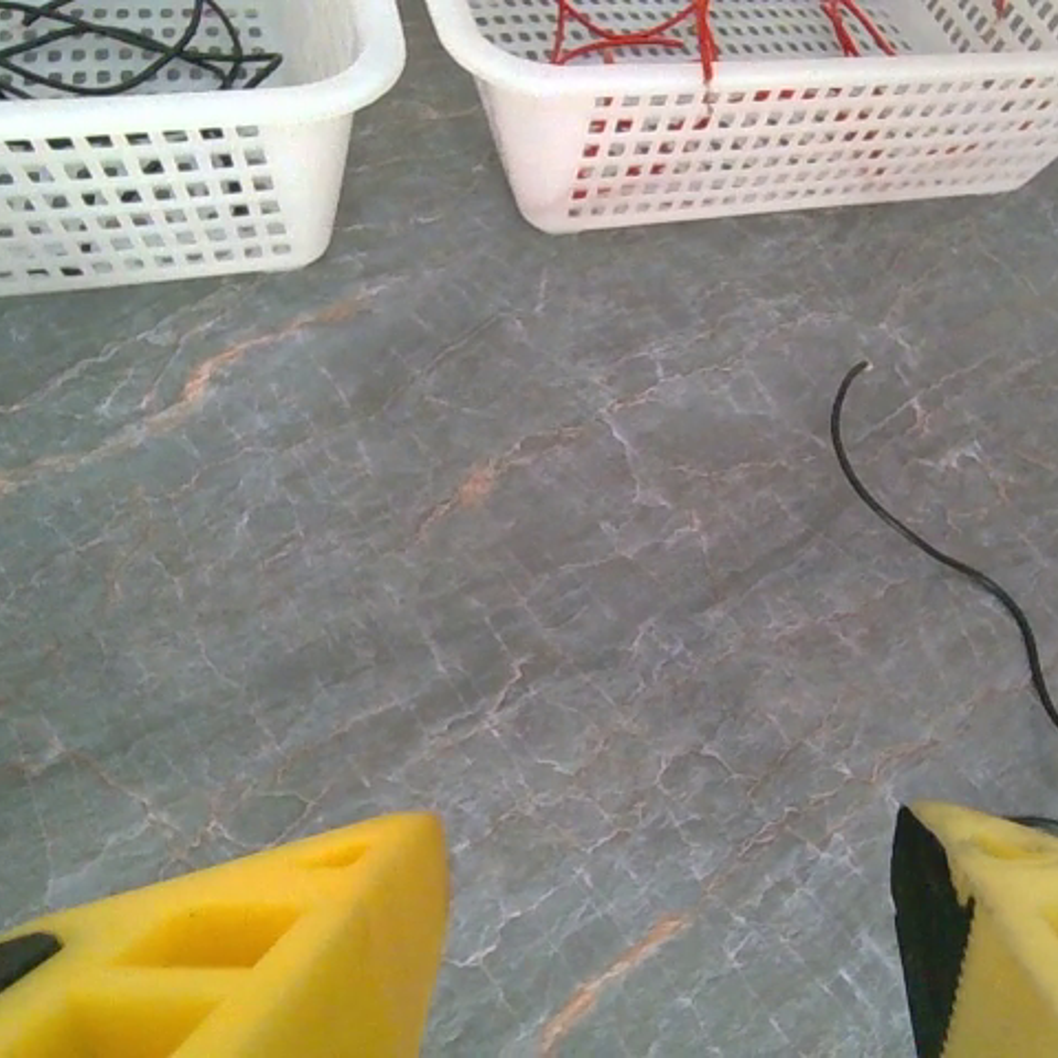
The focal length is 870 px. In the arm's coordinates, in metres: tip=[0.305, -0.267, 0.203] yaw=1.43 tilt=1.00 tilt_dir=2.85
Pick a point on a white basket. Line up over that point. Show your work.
White basket: pixel (173, 181)
Spot straight below the gripper: (529, 970)
Offset right in the picture: about -0.139 m
Offset up in the picture: about 0.227 m
Picture right, in the arm's axes = (cos(yaw), sin(yaw)) = (cos(1.43), sin(1.43)) = (0.140, 0.990)
Picture up, in the arm's axes = (-sin(yaw), cos(yaw)) = (-0.990, 0.140)
Move = offset right * picture right + offset up * picture up = -0.139 * (0.140, 0.990) + 0.227 * (-0.990, 0.140) = (-0.244, -0.106) m
Goal = tip + move = (0.305, -0.267) + (-0.244, -0.106) = (0.061, -0.373) m
Distance to move = sqrt((-0.244)^2 + (-0.106)^2) = 0.266 m
Lined up already (within 0.02 m)? 0.266 >= 0.02, so no
